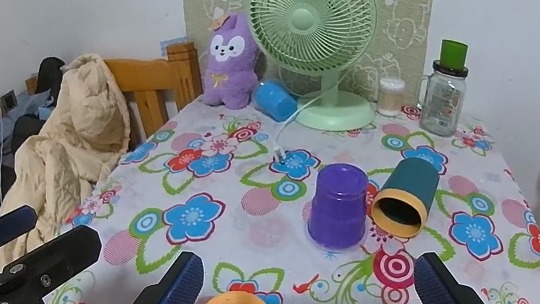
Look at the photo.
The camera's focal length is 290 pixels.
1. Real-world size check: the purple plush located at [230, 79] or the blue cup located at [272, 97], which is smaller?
the blue cup
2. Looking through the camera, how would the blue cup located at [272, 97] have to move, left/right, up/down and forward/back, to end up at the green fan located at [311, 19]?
right: 3.0 in; up: 3.2 in; back: 6.5 in
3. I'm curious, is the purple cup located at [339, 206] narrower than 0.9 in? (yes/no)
no
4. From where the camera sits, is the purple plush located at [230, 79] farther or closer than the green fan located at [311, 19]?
farther
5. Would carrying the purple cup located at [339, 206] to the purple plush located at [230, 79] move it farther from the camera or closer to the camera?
farther
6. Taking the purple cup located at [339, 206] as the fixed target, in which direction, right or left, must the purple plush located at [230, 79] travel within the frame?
right
